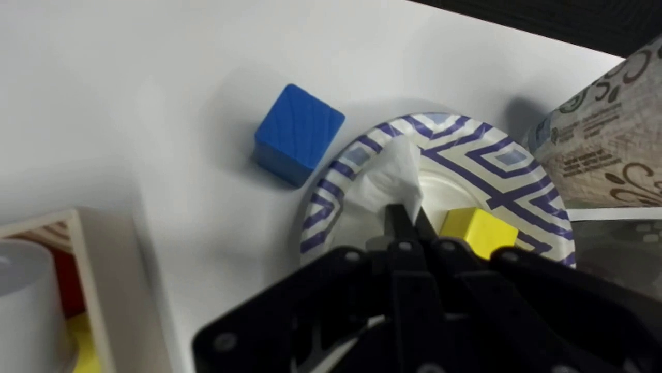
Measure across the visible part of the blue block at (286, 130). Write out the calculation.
Real size ≈ 3.0 cm
Edges: (265, 117), (323, 153)
Size in the image = √((323 − 265)² + (153 − 117)²) = 68 px
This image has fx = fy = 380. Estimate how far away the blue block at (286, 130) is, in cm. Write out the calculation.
Depth = focal length × real size / size in the image = 380 × 3.0 / 68 = 16.8 cm
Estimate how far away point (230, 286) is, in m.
0.215
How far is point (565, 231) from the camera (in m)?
0.215
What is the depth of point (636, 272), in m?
0.196
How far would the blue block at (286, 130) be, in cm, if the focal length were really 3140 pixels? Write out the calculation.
Depth = focal length × real size / size in the image = 3140 × 3.0 / 68 = 138.5 cm
